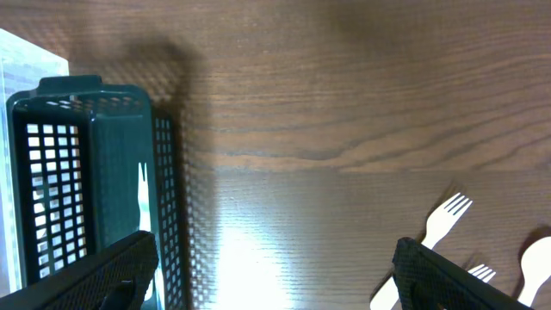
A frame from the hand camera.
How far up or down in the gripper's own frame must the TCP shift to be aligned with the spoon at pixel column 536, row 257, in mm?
153 millimetres down
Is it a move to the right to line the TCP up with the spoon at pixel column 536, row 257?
Yep
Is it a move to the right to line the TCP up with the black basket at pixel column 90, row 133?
Nope
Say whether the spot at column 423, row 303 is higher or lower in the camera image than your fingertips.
Lower
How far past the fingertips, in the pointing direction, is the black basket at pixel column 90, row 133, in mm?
226 millimetres
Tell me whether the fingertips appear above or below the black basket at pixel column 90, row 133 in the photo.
Below
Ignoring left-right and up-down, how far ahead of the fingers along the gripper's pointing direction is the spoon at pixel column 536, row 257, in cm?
15.5 centimetres
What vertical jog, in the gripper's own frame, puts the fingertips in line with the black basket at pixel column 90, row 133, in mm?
39 millimetres down
